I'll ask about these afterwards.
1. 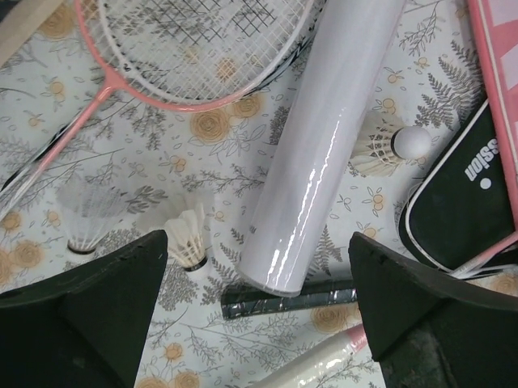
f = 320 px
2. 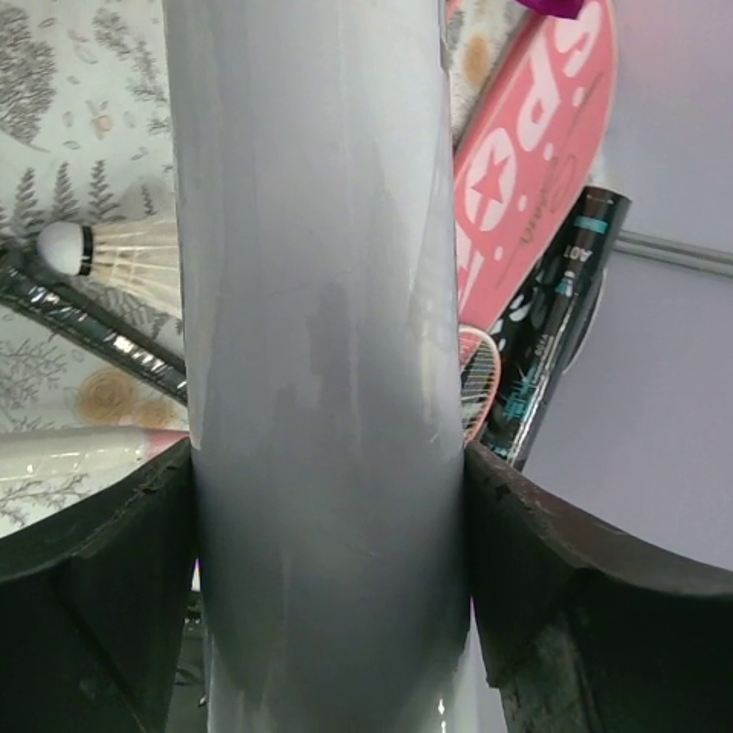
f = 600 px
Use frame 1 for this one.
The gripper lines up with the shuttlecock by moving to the right.
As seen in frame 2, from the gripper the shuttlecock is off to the left.
